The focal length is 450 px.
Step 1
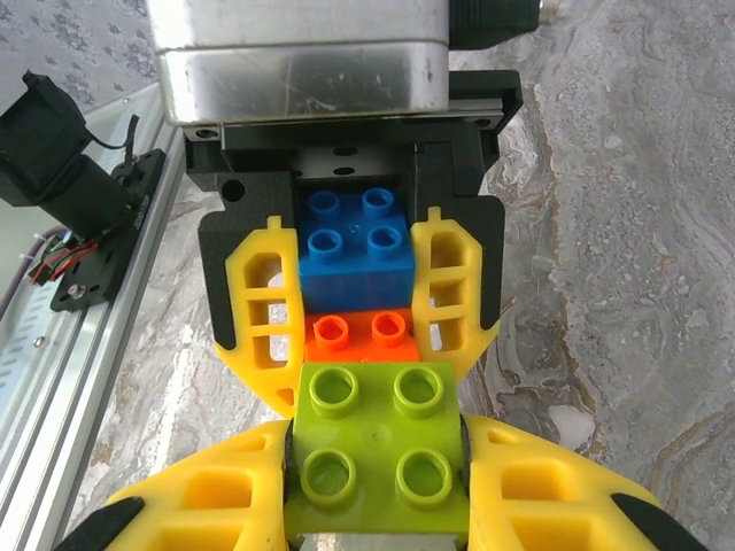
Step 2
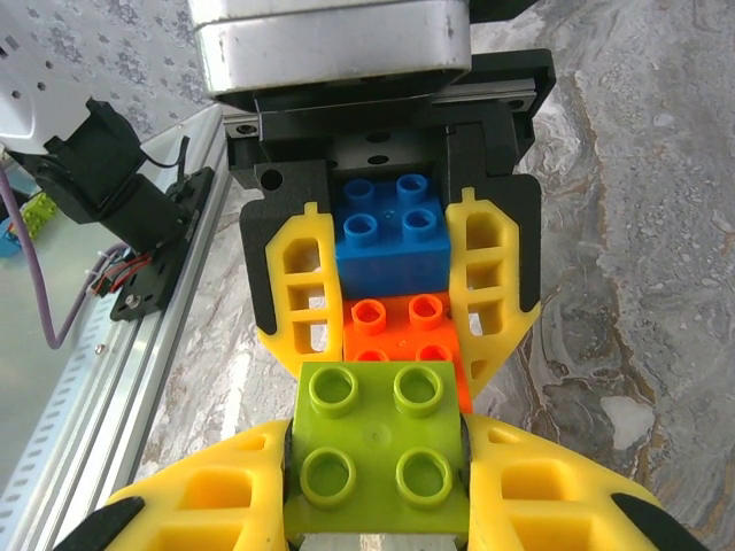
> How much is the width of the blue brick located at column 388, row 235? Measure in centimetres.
3.0 centimetres
